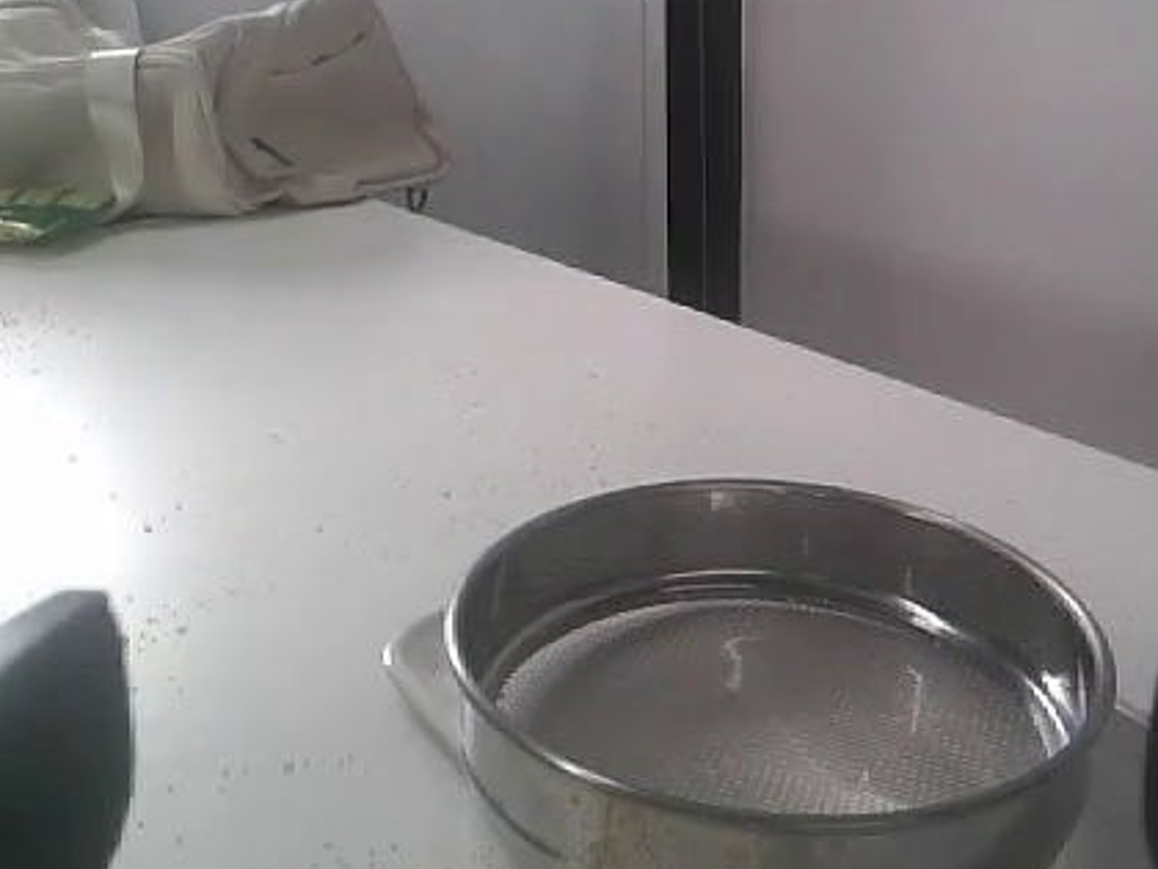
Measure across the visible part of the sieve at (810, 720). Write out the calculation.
Physical size: about 19.2 cm
Endpoints: (464, 720), (1104, 720)
Apparent size = 1104 - 464 = 640 px
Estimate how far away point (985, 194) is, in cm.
128.8
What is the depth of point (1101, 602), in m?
0.572
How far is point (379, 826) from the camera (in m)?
0.446
